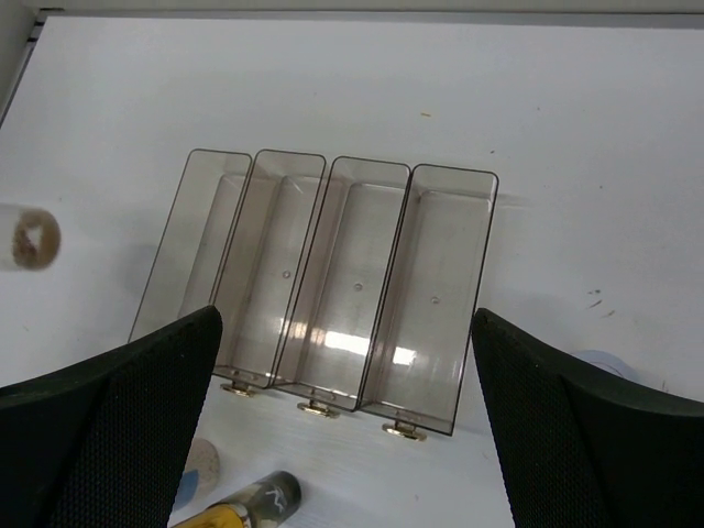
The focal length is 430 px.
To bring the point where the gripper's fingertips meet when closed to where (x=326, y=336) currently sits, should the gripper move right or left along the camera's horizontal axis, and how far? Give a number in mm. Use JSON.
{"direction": "left", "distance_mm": 31}

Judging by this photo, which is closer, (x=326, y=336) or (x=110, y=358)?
(x=110, y=358)

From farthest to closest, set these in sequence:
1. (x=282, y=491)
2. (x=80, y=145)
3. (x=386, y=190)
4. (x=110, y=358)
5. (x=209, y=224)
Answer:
(x=80, y=145)
(x=209, y=224)
(x=386, y=190)
(x=282, y=491)
(x=110, y=358)

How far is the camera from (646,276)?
1.265 feet

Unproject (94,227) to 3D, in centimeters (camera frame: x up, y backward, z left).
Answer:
(4.3, -54.0, 33.8)

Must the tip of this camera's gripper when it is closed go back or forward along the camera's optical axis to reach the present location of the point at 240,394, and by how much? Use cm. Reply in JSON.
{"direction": "forward", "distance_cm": 25.4}

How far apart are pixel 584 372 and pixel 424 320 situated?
0.33m

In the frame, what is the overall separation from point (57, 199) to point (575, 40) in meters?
0.66

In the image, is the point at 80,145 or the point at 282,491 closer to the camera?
the point at 282,491

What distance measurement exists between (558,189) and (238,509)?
0.40m

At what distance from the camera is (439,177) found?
41.8 cm

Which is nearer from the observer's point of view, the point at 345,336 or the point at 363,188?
the point at 345,336

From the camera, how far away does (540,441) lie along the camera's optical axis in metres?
0.09

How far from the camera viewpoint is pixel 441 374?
15.94 inches

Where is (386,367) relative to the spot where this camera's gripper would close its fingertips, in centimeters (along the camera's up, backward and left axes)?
(-8.5, -27.0, -3.0)

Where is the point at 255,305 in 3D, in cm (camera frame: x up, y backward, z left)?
(-4.8, -46.5, 11.4)

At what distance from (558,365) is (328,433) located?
1.186 feet

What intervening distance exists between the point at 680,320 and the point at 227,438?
0.44 meters

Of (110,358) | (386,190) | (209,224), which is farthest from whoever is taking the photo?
(209,224)

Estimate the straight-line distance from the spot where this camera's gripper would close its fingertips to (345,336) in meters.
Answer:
0.29

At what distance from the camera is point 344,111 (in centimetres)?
49.9

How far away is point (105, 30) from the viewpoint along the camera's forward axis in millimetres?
625

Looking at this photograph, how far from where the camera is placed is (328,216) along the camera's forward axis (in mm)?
472

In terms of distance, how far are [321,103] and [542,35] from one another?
0.26m

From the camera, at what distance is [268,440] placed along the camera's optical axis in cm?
42.7

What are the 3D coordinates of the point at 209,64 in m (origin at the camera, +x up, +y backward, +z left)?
(0.258, -0.563, 0.200)

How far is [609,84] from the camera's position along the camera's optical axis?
43.6cm
